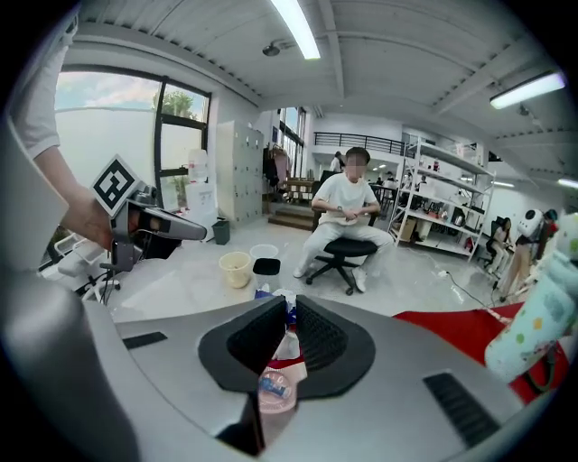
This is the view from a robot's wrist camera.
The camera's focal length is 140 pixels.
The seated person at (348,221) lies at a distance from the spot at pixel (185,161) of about 2.623 m.
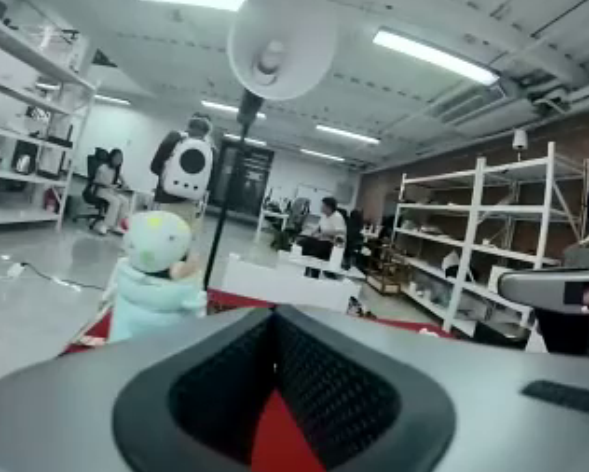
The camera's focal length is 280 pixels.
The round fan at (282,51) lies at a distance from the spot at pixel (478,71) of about 2.560 m.
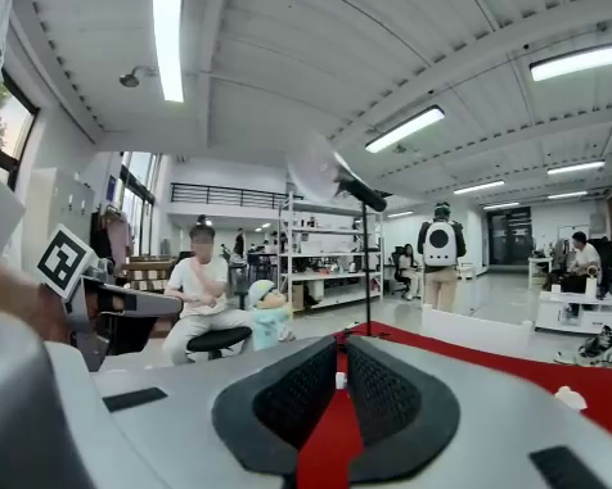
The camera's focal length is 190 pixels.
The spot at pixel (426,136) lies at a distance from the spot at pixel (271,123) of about 2.423 m.
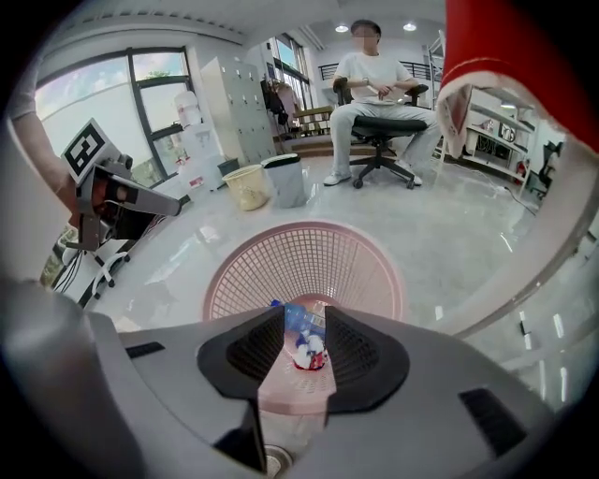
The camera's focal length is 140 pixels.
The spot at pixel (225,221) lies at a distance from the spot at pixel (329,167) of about 1.190 m.
